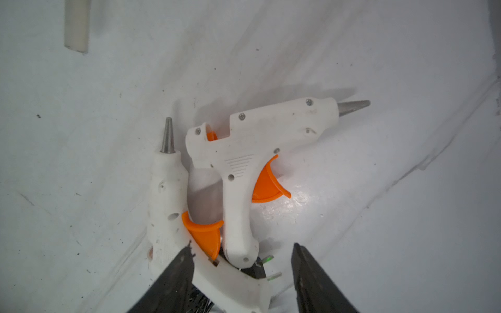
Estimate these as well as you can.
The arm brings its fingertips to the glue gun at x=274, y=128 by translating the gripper 19 millimeters right, 52 millimeters up and 48 millimeters forward.
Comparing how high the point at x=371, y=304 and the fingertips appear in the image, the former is lower.
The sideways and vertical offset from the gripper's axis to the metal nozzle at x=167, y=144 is 56 millimeters left and 38 millimeters up.
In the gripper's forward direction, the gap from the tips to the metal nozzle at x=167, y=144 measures 56 millimeters.
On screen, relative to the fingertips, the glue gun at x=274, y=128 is higher.
